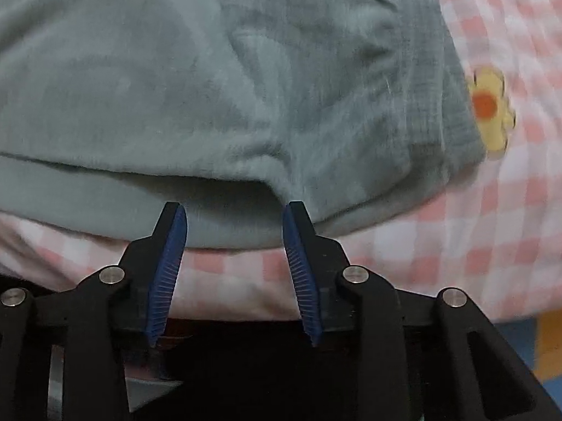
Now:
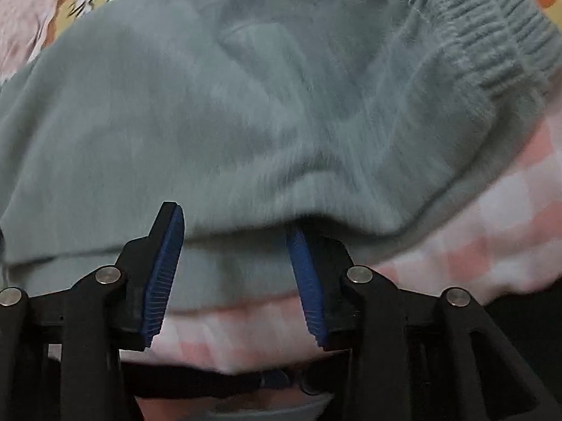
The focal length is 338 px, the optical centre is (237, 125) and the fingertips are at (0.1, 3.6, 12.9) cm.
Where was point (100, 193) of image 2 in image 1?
[71, 108]
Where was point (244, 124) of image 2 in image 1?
[232, 106]
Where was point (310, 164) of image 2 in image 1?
[270, 150]
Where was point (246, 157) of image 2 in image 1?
[222, 129]
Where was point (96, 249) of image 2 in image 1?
[41, 159]
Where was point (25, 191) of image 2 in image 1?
out of view
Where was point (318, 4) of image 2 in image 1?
[319, 45]
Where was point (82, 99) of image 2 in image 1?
[88, 28]
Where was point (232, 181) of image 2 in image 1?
[203, 141]
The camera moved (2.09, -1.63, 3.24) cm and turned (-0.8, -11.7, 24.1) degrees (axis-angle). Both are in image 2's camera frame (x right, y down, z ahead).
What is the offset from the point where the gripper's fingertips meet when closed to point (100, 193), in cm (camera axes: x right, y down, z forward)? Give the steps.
Match in image 1: (71, 108)
Lens distortion: significant, but it mostly cancels in the depth
With the camera's turn undone = (71, 108) rotated by (0.8, 11.7, -24.1) degrees = (154, 155)
Parallax in x = 154 - 100 = 54 px
Pixels from centre = 154 - 237 = -83 px
Depth = (focal length * move right - pixels from centre * move ahead) / parallax = (338 * 2.09 - (-83) * 3.24) / 54 = (706.42 - (-268.92)) / 54 = 975.34 / 54 = 18.1 cm
Right of the camera: about -7.9 cm
Down from the camera: about 3.9 cm
Offset = (right, down, depth) - fingertips = (-7.9, 3.9, 18.1) - (0.1, 3.6, 12.9) = (-8.0, 0.3, 5.2) cm
Would closing now pinch that exact spot? no
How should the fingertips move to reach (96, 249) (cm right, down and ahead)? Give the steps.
Match in image 1: (41, 159)
Lens distortion: significant, but it mostly cancels in the depth
With the camera's turn undone = (41, 159) rotated by (0.8, 11.7, -24.1) degrees = (150, 209)
Parallax in x = 150 - 96 = 54 px
Pixels from centre = 150 - 237 = -87 px
Depth = (focal length * move right - pixels from centre * move ahead) / parallax = (338 * 2.09 - (-87) * 3.24) / 54 = (706.42 - (-281.88)) / 54 = 988.3 / 54 = 18.3 cm
Right of the camera: about -8.6 cm
Down from the camera: about 7.6 cm
Offset = (right, down, depth) - fingertips = (-8.6, 7.6, 18.3) - (0.1, 3.6, 12.9) = (-8.7, 4.0, 5.4) cm
Would closing now pinch that exact spot? no
